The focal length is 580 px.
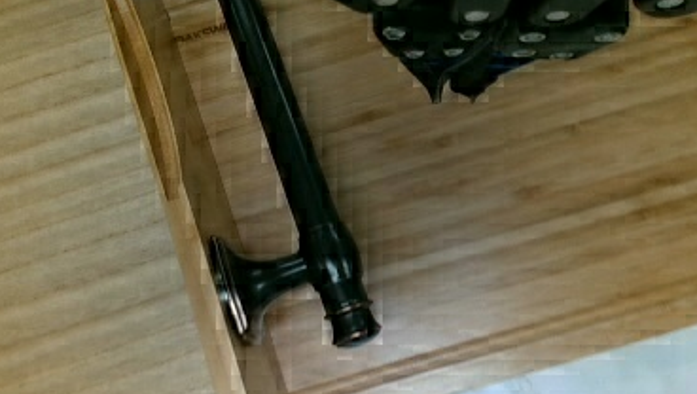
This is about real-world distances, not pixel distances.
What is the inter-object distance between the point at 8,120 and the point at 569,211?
0.35 m

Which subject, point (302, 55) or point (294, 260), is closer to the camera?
point (294, 260)

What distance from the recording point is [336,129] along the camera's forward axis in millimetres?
358

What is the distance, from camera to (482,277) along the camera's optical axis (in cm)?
33.2

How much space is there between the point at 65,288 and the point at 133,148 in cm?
9.2

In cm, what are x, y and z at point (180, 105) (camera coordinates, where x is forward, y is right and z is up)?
(32.1, -9.2, 5.1)

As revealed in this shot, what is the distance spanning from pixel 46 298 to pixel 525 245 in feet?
0.92

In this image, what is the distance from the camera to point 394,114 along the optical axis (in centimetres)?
35.7

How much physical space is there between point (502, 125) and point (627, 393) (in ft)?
0.54

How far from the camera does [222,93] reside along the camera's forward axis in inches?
14.60

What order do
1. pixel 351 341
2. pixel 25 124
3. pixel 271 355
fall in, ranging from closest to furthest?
1. pixel 351 341
2. pixel 271 355
3. pixel 25 124

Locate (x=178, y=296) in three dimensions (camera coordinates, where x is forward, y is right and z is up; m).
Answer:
(0.338, -0.098, -0.058)

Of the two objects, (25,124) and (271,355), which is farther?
(25,124)

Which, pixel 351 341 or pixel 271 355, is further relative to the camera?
pixel 271 355

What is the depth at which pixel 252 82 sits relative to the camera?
30.6cm

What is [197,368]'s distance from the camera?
32.8cm

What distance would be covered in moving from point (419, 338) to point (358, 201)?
0.09 m

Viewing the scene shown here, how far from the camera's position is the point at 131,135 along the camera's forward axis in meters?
0.36

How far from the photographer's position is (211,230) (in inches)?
11.11

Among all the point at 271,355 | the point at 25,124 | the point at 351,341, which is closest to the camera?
the point at 351,341

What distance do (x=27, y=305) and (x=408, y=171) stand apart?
0.24 meters

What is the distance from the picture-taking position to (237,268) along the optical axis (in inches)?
10.54

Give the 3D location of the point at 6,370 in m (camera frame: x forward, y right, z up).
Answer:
(0.334, -0.197, -0.100)
